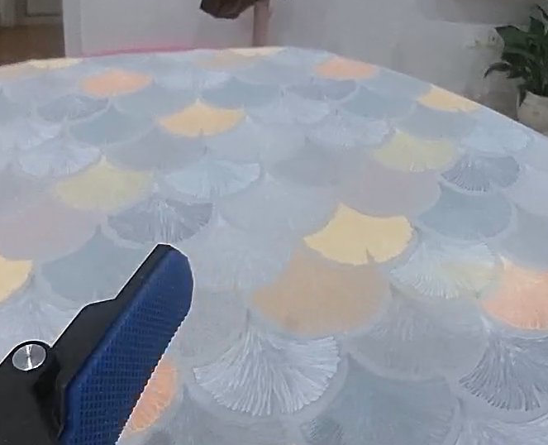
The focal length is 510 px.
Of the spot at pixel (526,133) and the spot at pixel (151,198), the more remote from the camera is the spot at pixel (526,133).
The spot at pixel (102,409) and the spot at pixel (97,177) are twenty-two centimetres apart.
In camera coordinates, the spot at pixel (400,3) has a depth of one hundred seventy-six centimetres.
